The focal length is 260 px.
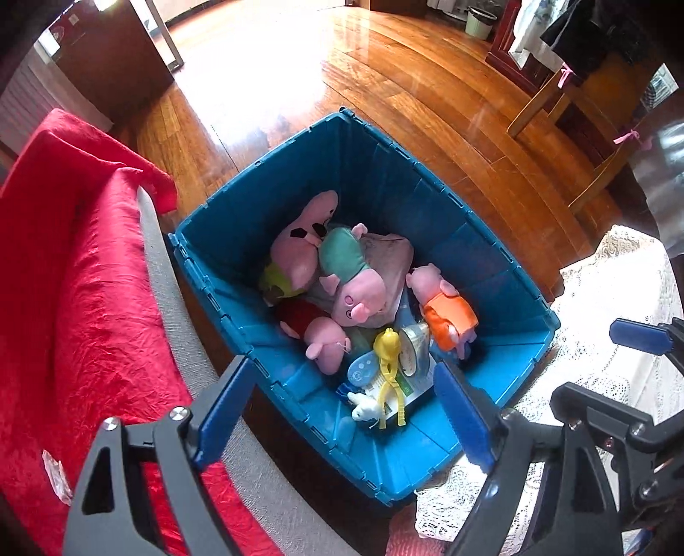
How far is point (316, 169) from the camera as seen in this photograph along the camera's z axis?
0.498 metres

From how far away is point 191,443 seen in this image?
0.061 meters

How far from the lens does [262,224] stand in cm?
51.4

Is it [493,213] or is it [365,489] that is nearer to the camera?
[365,489]

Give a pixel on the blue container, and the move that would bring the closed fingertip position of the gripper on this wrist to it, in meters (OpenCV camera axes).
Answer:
(240, 239), offset (-0.208, -0.136, 0.371)

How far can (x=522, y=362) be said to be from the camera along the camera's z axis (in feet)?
1.159

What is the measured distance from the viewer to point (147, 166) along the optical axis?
1.626ft

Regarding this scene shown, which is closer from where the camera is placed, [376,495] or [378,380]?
[376,495]

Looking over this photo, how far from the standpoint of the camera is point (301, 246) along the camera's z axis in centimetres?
50.0

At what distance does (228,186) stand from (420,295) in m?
0.416

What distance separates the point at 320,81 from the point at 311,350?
1061mm

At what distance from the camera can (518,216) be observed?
0.698 m

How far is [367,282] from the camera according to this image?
0.478 m

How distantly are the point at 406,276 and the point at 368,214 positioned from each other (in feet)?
0.591

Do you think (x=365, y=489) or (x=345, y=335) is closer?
(x=365, y=489)

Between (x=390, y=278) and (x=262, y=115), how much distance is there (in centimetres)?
81.5

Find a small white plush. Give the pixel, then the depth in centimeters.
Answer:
[363, 408], 44.4 centimeters

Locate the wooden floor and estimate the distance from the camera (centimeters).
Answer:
(384, 99), 81.8 centimeters

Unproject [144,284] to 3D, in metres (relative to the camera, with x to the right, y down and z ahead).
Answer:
(-0.282, -0.006, 0.298)

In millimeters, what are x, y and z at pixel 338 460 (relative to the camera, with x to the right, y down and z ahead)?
(-4, 233, 300)
